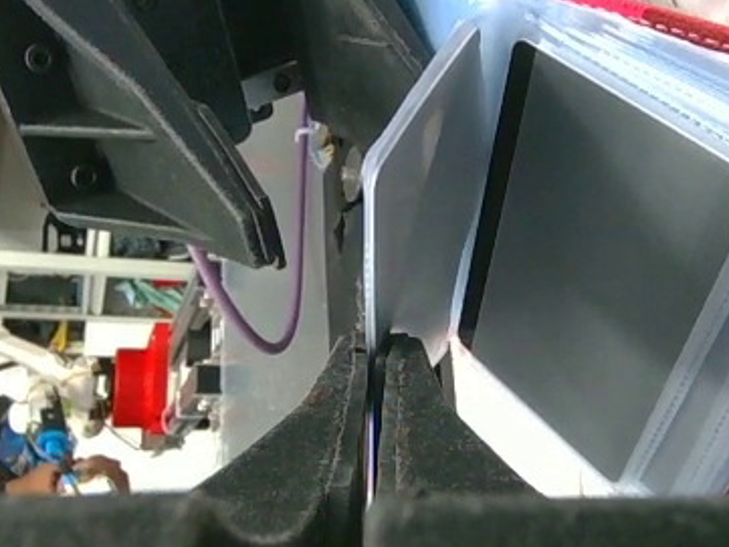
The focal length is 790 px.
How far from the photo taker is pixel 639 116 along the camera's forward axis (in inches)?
4.84

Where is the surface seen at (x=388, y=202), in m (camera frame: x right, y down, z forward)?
(0.004, -0.011, 0.125)

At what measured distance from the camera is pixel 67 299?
8.153 ft

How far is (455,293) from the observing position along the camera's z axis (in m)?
0.167

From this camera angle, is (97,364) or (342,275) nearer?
(342,275)

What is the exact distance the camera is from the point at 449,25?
16.2 cm

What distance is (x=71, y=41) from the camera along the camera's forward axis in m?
0.161

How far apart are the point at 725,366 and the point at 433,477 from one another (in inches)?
2.78

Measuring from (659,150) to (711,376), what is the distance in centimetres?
3.9

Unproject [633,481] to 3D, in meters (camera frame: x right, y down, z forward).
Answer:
(0.051, 0.039, 0.147)

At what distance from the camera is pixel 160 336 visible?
1.122 metres

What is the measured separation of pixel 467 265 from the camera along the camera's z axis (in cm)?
16.3

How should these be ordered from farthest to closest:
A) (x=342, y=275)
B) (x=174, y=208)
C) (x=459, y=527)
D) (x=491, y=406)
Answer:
(x=342, y=275), (x=491, y=406), (x=174, y=208), (x=459, y=527)

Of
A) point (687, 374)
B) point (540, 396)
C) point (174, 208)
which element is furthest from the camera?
point (174, 208)

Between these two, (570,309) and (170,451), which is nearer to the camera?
(570,309)

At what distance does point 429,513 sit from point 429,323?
0.410 ft

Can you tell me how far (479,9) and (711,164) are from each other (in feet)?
0.179

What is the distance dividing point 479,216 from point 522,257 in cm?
1.3

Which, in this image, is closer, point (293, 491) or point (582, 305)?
point (293, 491)

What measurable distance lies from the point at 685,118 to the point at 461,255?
57 millimetres

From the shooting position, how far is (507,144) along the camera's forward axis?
0.483ft

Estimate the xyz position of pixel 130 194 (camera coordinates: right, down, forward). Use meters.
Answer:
(-0.057, -0.019, 0.197)

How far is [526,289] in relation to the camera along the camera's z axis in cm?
15.2
